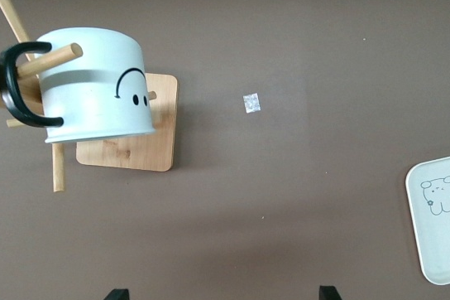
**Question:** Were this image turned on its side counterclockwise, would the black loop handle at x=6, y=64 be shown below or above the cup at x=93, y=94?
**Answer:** below

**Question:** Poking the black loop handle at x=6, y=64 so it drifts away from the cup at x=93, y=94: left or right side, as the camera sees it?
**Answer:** right

